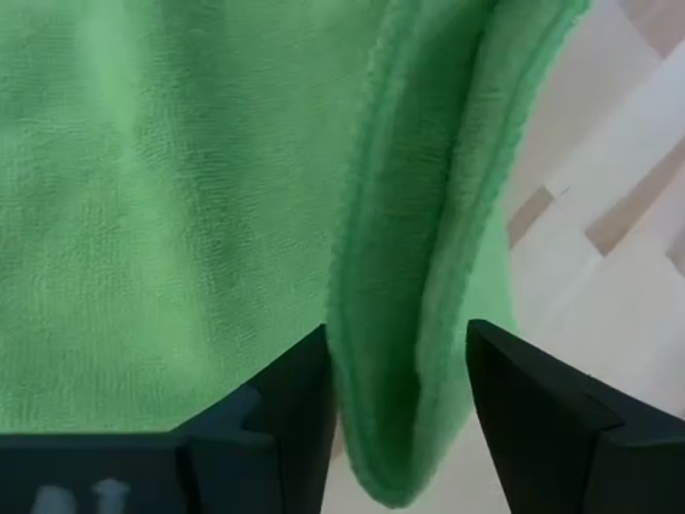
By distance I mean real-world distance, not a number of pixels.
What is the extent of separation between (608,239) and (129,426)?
0.207 metres

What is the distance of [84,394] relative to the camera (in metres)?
0.148

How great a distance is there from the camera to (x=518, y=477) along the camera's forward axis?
0.078 meters

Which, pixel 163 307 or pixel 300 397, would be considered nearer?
pixel 300 397

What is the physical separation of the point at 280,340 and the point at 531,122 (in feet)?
0.478

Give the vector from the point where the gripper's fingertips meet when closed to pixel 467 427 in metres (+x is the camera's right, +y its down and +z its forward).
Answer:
(0.036, 0.047, 0.072)

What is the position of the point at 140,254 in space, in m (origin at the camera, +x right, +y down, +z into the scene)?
(-0.066, -0.001, 0.154)

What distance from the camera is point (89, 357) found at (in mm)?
149

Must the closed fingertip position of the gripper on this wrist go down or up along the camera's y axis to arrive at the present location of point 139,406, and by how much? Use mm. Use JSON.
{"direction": "down", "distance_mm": 28}

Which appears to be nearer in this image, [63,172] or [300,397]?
[300,397]

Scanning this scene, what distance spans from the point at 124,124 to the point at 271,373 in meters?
0.118

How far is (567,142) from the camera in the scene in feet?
0.678

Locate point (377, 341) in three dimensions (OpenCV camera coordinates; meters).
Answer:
(0.007, 0.017, 0.094)

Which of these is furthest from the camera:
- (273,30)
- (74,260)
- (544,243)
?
(544,243)

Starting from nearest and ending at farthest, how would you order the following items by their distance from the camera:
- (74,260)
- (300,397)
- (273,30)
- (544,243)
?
(300,397), (74,260), (273,30), (544,243)

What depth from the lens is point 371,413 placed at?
0.312ft

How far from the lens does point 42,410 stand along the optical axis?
0.482 ft

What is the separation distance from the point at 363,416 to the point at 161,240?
0.097 m

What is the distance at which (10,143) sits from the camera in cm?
14.9

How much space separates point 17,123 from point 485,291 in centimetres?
17.5

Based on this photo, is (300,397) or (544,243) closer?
(300,397)

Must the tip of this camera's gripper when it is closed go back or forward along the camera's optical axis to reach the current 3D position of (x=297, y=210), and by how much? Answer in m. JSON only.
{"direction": "forward", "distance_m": 0.057}

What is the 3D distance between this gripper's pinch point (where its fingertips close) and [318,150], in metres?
0.090

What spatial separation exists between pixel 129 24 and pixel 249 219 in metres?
0.078

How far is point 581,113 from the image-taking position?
0.210m

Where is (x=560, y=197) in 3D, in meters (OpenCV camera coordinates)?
(0.097, -0.026, 0.202)

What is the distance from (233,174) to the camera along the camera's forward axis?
16.3 centimetres
